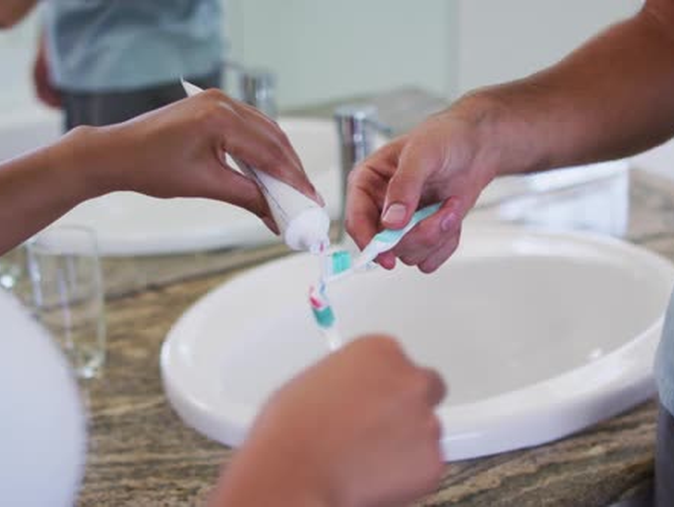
Prompt: By what amount is the glass cup near [69, 293] deeper than the surface at [54, 402], in cm?
Response: 61

Prompt: the camera and the white sink basin near [459, 324] less than 100 cm apart?
Response: Nope

Prompt: What's the 3D distance the surface at [433, 38] to the surface at [54, 402], in cm?
Response: 102

Prompt: Between the surface at [566, 348] and the surface at [360, 194], which is further from where the shot was taken?
Response: surface at [566, 348]

